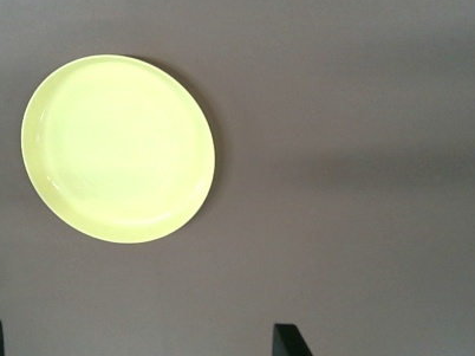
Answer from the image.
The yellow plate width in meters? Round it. Approximately 0.18 m.
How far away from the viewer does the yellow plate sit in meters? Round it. 0.43 m, roughly.
